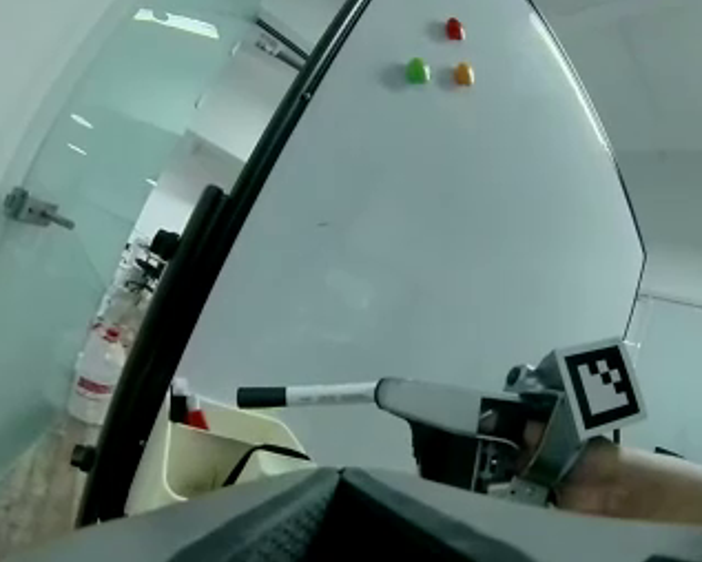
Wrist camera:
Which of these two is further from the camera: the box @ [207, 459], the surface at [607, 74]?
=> The surface at [607, 74]
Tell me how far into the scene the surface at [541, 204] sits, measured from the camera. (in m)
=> 0.503 m
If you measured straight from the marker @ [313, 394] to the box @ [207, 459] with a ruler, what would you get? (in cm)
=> 9.5 cm
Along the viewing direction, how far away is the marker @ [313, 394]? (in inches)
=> 9.4 in
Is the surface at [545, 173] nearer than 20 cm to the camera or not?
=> No
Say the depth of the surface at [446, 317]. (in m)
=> 0.411 m
